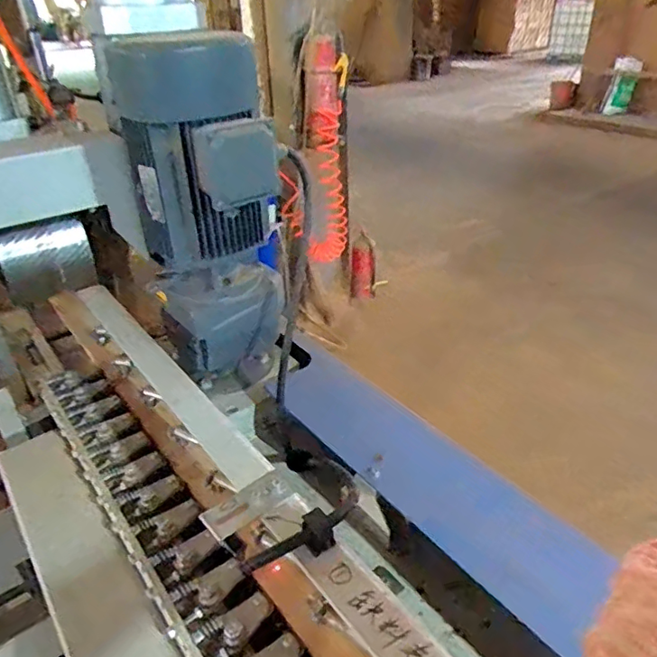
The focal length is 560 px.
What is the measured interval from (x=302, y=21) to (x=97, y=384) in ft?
5.73

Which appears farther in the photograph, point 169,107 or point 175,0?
point 175,0

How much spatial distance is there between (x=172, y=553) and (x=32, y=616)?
0.29 meters

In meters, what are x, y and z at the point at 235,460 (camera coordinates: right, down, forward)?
(-0.155, 0.219, 0.924)

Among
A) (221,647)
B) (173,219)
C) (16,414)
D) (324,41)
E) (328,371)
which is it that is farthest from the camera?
(324,41)

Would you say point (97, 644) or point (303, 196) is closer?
point (97, 644)

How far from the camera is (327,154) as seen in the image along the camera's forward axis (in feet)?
7.78

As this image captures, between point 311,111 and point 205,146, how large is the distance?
5.669ft

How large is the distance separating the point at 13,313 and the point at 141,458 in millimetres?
567

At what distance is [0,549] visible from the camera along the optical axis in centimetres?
110.8

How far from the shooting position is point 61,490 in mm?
804

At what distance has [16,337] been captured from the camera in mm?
1209

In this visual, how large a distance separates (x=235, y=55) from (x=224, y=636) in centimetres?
80.4

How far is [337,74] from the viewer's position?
2.28 metres

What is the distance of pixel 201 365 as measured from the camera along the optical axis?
90.2 cm

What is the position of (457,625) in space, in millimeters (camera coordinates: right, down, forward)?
(157, 363, 680)

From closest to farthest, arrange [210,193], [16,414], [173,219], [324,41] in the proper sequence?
[210,193]
[173,219]
[16,414]
[324,41]

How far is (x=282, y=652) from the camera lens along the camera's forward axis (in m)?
0.59

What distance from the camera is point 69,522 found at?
763 mm

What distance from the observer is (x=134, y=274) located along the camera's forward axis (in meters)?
1.05

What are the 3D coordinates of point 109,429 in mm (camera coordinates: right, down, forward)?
(-348, 160, 885)

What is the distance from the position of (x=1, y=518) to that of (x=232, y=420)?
0.54 meters
